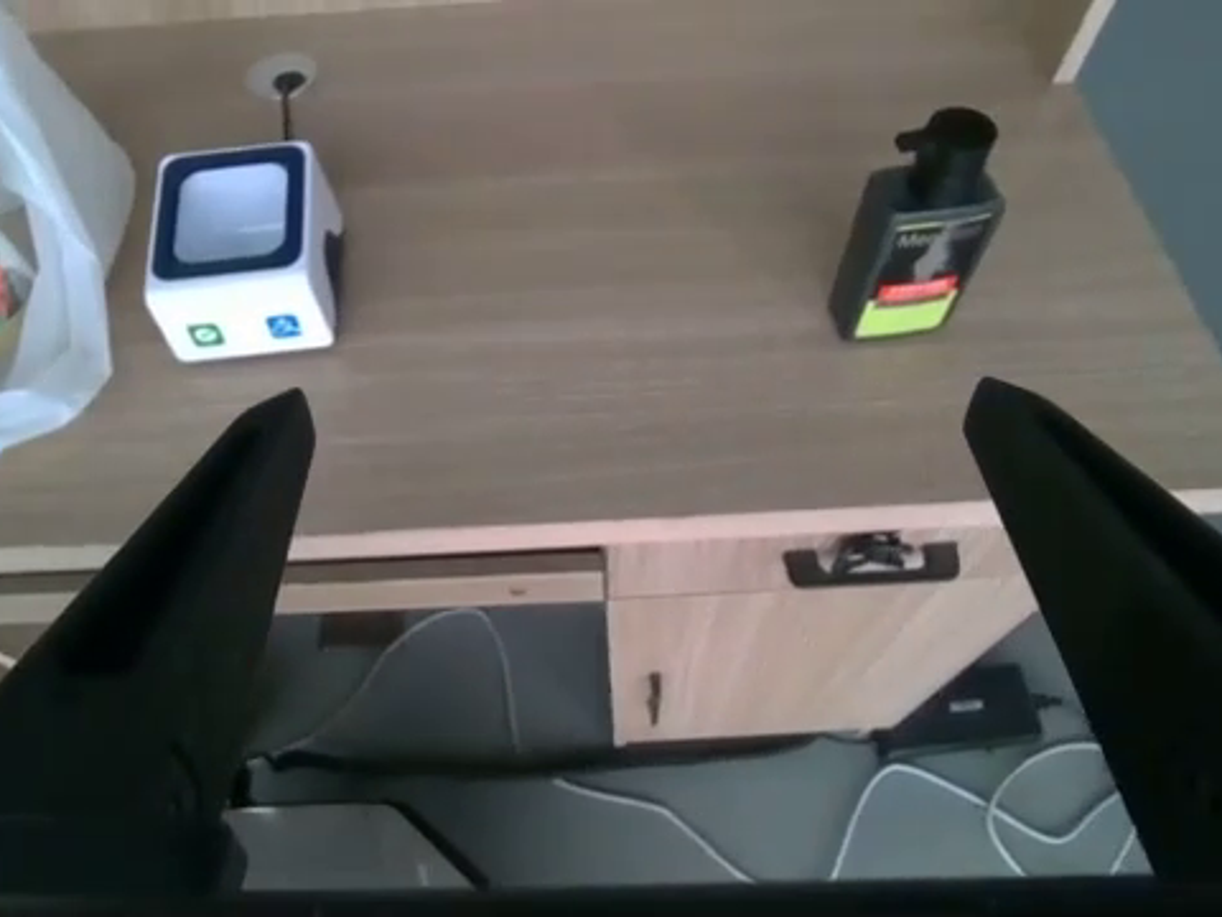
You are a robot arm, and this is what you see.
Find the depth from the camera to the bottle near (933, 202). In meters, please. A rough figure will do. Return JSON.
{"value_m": 0.40}
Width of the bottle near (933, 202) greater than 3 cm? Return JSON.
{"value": true}
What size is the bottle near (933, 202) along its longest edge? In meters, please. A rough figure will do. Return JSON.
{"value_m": 0.13}
